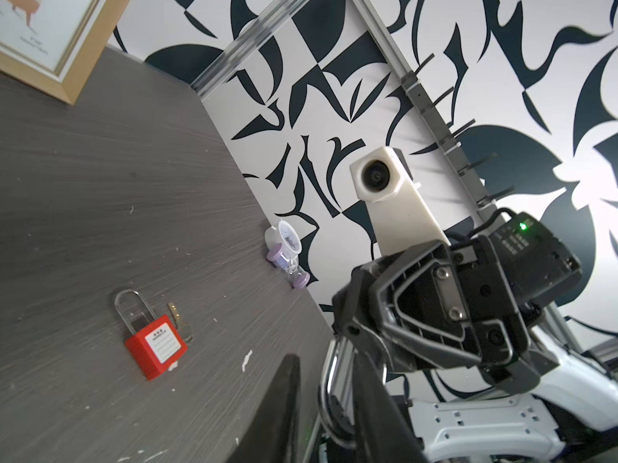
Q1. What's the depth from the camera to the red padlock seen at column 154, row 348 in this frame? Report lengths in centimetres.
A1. The depth is 27.7 cm.

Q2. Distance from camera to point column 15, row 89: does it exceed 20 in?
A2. Nope

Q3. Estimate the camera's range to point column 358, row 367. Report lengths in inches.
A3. Depth: 3.2 in.

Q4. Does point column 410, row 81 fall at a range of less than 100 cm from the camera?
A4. Yep

